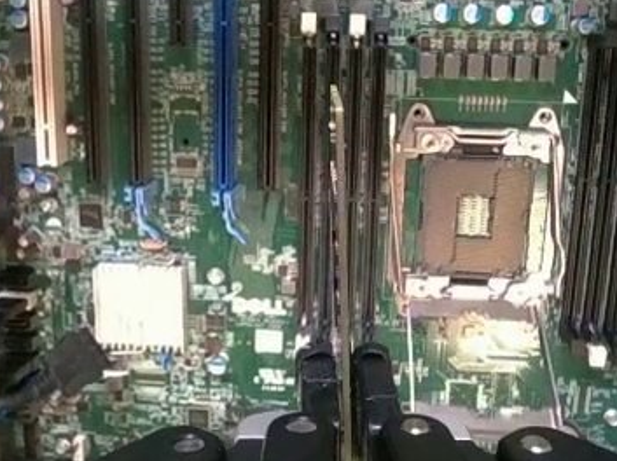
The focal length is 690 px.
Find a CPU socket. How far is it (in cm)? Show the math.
Location: (476, 191)
Opposite edges: (475, 301), (478, 129)
Size in pixels = sqrt((478 - 475)^2 + (301 - 129)^2) = 172 px
Physical size ≈ 8.1 cm
Depth = focal length * physical size / size in pixels = 690 * 8.1 / 172 = 32.5 cm
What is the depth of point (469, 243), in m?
0.32
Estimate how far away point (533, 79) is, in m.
0.30
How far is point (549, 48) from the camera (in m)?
0.30
